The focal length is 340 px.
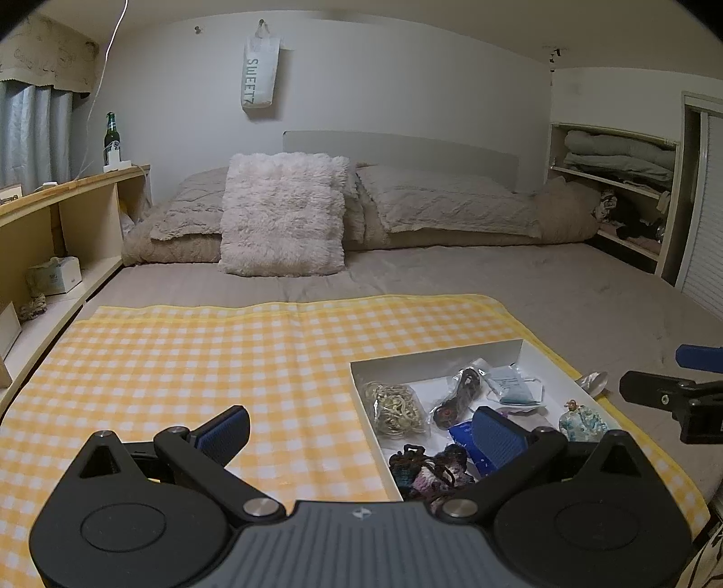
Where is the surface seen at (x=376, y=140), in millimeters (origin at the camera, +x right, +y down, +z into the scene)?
(66, -786, 1243)

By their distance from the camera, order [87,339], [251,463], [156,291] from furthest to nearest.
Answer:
[156,291], [87,339], [251,463]

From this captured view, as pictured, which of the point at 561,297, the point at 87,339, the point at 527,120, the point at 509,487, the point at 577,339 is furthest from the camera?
the point at 527,120

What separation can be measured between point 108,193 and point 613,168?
78.83 inches

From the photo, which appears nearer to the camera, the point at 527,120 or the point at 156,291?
the point at 156,291

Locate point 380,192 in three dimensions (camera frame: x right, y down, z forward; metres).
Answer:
(0.070, -0.484, 1.112)

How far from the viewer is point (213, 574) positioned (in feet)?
0.13

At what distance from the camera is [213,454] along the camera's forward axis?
0.10 meters

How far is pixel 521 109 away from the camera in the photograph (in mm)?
1292

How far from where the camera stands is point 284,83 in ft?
3.38

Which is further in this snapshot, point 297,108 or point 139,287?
point 297,108

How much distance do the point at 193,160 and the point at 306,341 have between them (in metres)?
1.01

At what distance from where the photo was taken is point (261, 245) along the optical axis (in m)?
0.85

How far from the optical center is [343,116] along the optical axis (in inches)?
45.77

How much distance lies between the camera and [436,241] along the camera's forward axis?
1130mm

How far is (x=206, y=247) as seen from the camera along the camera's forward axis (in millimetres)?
916

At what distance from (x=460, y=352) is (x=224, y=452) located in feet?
1.49

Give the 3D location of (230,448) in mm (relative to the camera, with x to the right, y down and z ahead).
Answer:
(-49, 44, 115)

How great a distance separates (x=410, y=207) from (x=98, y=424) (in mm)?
1048

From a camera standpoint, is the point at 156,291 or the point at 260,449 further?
the point at 156,291

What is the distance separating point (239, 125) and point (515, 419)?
1319 mm

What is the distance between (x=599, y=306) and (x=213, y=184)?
123.7cm

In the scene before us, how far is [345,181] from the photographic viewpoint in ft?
2.98
